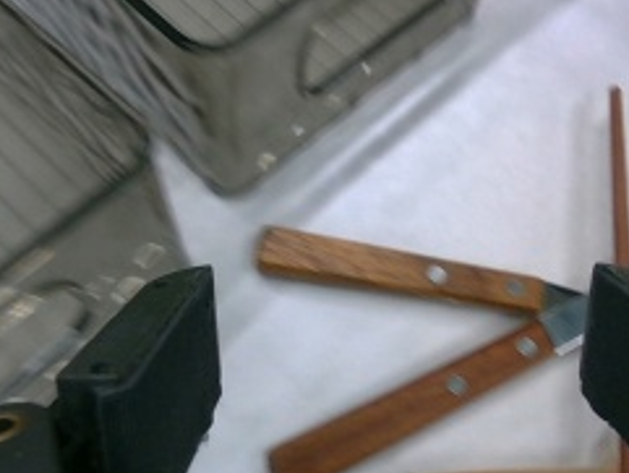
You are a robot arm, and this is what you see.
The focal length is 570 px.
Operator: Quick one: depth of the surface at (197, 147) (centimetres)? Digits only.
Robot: 19.0
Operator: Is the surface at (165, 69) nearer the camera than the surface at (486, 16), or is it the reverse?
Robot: surface at (165, 69)
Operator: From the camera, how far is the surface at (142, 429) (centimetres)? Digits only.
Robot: 7.0
